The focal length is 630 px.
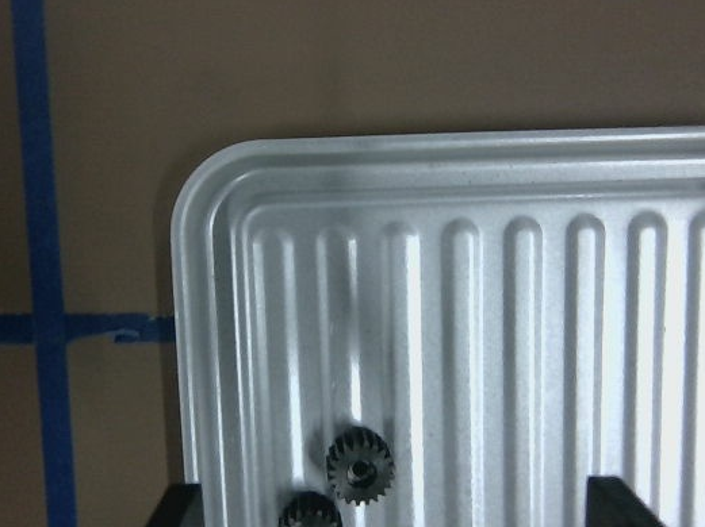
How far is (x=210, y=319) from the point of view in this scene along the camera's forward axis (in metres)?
0.20

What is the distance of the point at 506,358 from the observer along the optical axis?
20.8 cm

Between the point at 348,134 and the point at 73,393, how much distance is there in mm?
123

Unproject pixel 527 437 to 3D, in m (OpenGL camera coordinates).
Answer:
(0.058, -0.058, -0.211)

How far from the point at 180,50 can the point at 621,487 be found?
0.17 metres

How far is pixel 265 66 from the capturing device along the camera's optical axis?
197 mm

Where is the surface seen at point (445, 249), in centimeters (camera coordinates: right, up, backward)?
(3.0, 0.5, -20.3)

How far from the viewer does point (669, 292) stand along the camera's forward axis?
0.21 meters

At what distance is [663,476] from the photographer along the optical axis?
21.4 centimetres

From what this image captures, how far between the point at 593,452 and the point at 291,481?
102 mm

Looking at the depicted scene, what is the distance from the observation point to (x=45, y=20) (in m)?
0.19

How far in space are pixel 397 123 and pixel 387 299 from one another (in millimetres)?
56

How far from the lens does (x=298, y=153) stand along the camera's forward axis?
0.633ft

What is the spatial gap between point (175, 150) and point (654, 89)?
154 mm

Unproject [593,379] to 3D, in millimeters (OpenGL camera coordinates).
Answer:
(80, -38, -210)

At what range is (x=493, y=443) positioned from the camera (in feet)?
0.69

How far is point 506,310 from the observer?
0.676ft
